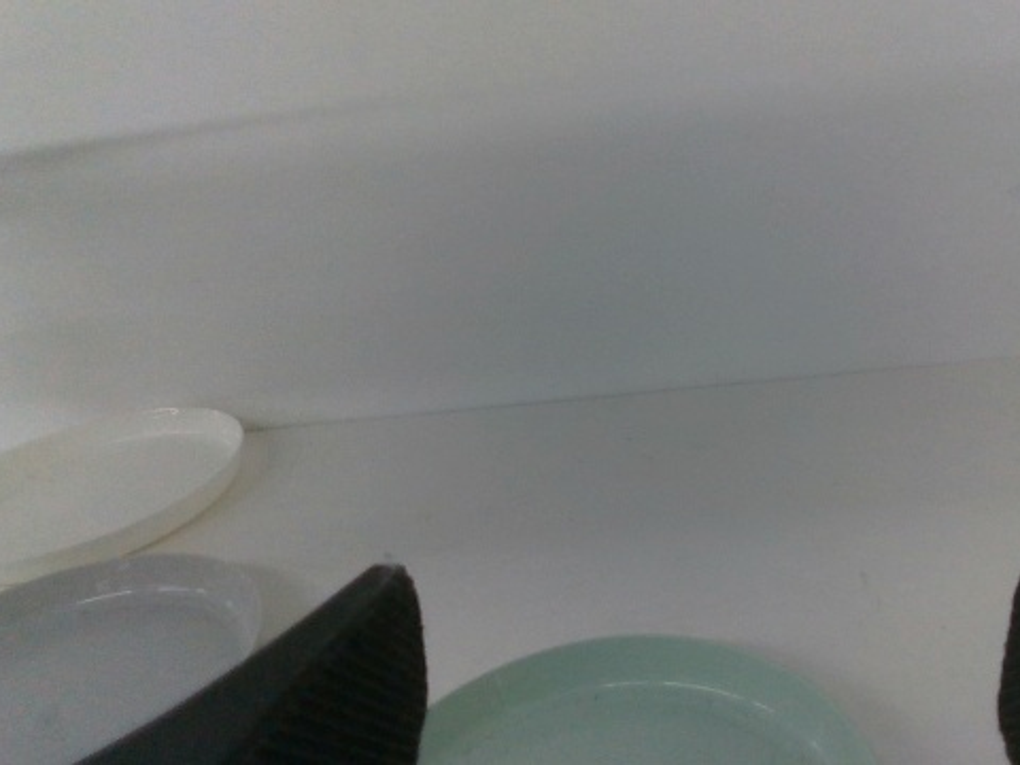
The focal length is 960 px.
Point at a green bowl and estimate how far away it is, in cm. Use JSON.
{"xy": [644, 712], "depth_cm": 37.6}
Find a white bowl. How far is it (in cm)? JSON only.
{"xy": [100, 479], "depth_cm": 63.9}
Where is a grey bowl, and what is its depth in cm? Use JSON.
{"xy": [111, 636], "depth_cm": 46.7}
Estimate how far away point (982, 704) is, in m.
0.363
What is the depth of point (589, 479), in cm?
56.4
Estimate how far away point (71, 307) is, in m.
0.648
